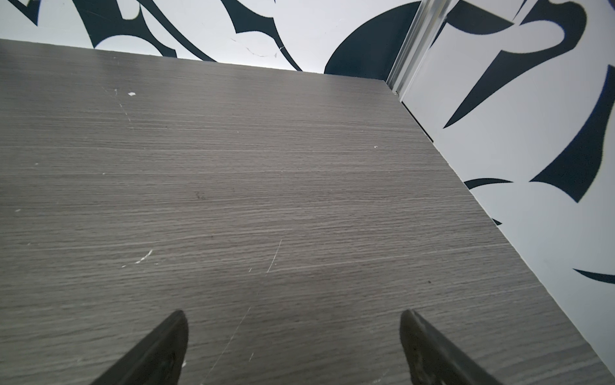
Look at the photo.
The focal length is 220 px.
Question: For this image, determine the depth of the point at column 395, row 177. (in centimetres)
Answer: 27.1 centimetres.

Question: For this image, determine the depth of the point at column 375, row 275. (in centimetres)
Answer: 18.4 centimetres.

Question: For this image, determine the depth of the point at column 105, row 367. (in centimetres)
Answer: 11.8 centimetres.

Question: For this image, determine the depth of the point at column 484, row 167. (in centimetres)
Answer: 31.9 centimetres.

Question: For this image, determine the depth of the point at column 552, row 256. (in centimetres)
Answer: 25.5 centimetres.

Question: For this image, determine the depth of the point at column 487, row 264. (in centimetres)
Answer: 21.9 centimetres.

